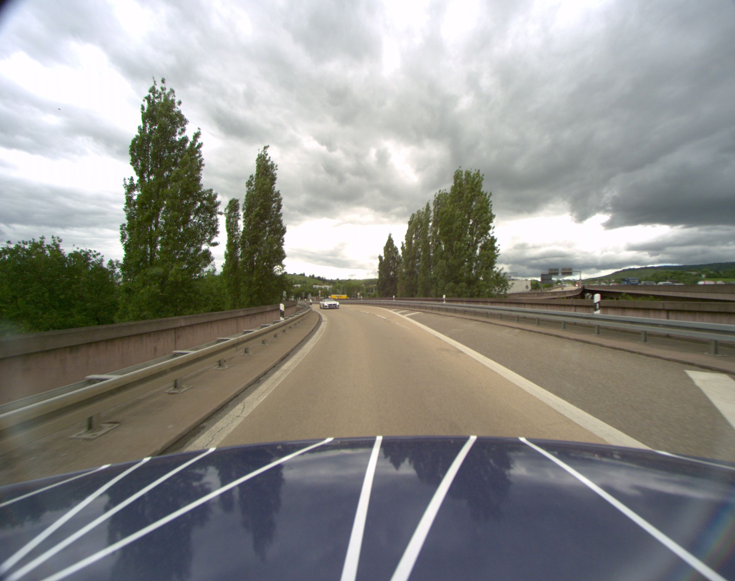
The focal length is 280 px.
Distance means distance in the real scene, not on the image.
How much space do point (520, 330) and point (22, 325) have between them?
30680 mm

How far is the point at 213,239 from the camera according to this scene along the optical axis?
60.0 feet

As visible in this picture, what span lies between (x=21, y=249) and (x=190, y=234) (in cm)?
1805

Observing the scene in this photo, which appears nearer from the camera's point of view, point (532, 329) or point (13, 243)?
point (532, 329)

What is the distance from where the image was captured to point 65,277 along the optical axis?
26059 mm

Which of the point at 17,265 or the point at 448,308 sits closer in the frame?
the point at 448,308

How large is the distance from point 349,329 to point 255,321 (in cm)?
443

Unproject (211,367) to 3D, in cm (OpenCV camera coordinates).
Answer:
(-262, 131, 482)

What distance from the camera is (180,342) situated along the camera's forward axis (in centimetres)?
616

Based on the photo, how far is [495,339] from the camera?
9.05m

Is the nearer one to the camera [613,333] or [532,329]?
[613,333]

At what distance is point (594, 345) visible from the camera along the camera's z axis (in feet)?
23.4

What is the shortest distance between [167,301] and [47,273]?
14796 millimetres

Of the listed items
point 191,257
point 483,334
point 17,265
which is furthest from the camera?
point 17,265

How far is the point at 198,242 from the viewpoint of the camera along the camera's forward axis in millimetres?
16945

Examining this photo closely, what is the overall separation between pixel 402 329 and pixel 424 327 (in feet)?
3.99

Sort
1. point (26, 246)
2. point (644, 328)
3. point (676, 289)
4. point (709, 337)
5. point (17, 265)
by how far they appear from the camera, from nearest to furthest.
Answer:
1. point (709, 337)
2. point (644, 328)
3. point (17, 265)
4. point (26, 246)
5. point (676, 289)

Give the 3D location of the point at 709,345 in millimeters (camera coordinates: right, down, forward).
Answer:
(6336, 1022, 4804)

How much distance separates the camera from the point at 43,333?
1963 centimetres

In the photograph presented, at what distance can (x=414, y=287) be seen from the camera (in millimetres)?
49697

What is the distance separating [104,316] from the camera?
23.8m

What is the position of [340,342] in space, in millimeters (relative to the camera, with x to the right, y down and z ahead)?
(-913, 1872, 9962)

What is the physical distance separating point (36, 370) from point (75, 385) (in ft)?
1.81
